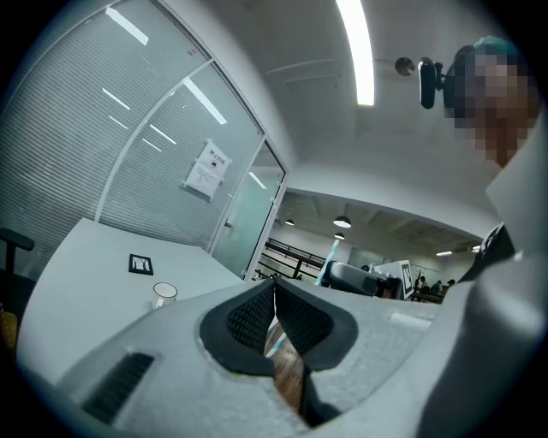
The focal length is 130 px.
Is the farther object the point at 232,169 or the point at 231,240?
the point at 231,240

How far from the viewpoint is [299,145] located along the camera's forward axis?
8.258 feet

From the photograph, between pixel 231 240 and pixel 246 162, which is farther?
pixel 231 240

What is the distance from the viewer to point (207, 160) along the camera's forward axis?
42.21 inches

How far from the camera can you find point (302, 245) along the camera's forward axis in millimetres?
6425

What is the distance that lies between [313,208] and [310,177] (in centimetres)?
430.5

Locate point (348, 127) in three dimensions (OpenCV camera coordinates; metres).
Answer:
(1.436, -1.753, 2.006)

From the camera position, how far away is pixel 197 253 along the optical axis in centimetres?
97.2

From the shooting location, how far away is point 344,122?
6.435 feet

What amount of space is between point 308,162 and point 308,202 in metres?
3.420

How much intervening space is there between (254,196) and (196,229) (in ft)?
3.338

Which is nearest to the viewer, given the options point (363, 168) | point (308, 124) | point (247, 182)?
point (247, 182)

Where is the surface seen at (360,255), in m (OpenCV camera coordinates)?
(4.601, 2.037, 5.954)

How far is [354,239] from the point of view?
6.013 m

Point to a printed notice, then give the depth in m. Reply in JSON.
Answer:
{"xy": [207, 170], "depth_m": 1.104}

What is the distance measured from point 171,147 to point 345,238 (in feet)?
23.796

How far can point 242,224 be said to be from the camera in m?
1.900

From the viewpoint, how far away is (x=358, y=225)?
20.133 feet
